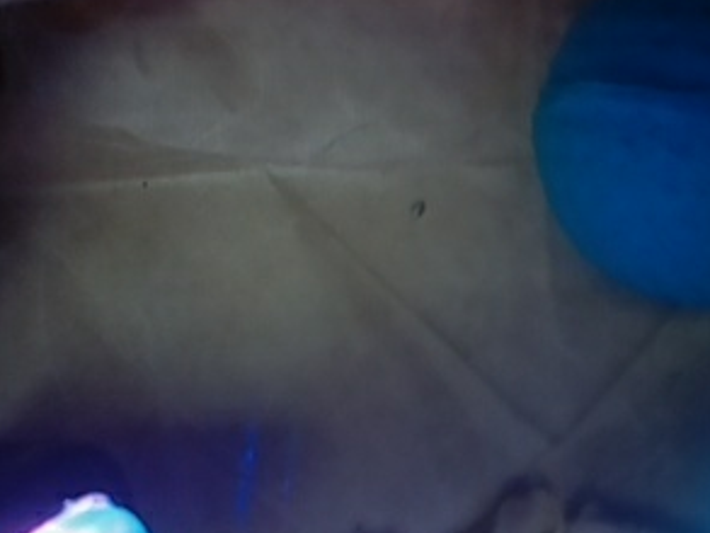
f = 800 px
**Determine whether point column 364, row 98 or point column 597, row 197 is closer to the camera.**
Point column 597, row 197 is in front.

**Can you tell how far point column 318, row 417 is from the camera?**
I'd estimate 9.9 cm.

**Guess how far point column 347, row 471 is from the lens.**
Roughly 9.8 cm from the viewpoint.

